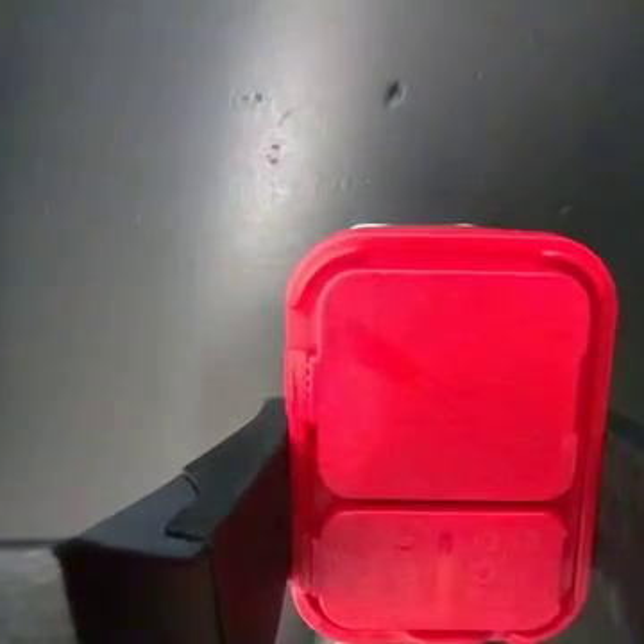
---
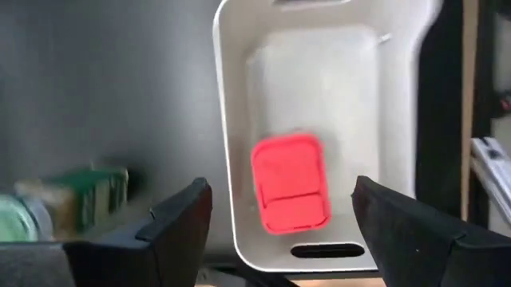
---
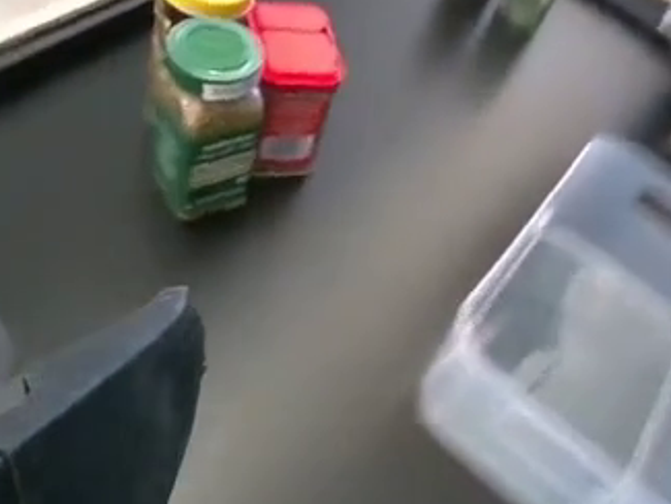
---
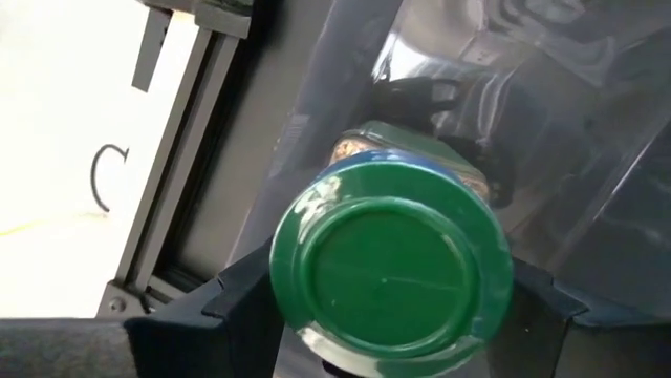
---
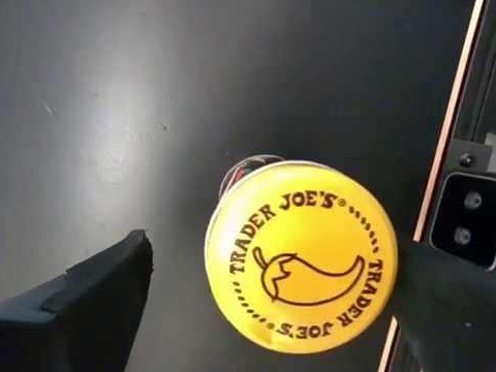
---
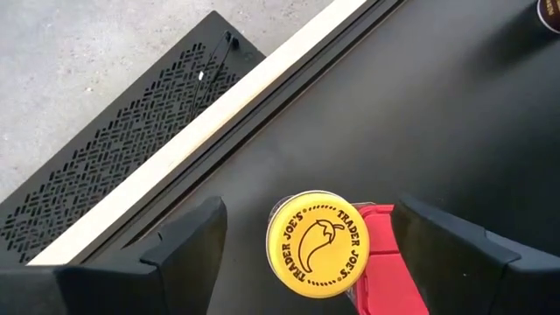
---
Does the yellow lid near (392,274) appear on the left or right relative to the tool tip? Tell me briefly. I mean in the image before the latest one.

Easy: right.

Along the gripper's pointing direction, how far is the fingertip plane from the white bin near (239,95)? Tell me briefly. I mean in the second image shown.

Close to 14.5 cm.

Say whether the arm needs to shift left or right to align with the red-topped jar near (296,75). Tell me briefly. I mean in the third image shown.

From what I can see, left.

